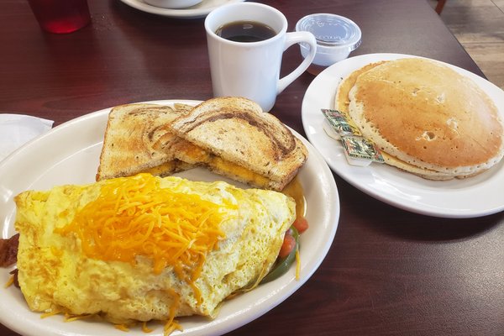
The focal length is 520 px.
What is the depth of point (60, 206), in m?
0.384
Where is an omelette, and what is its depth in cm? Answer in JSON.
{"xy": [146, 247], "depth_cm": 34.2}
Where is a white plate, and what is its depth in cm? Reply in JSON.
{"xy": [392, 178], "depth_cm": 45.5}
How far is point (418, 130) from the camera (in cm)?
46.7
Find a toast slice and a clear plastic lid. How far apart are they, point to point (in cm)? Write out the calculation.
Toast slice: pixel (239, 143), depth ~ 45.5 cm
Clear plastic lid: pixel (332, 34), depth ~ 60.5 cm
Offset in the image plane ~ 17.1 cm
Depth offset = 60.5 - 45.5 = 15.0 cm
Distance = sqrt(offset in the image plane**2 + depth offset**2) = sqrt(17.1**2 + 15.0**2) = 22.7 cm
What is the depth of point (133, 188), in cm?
36.7
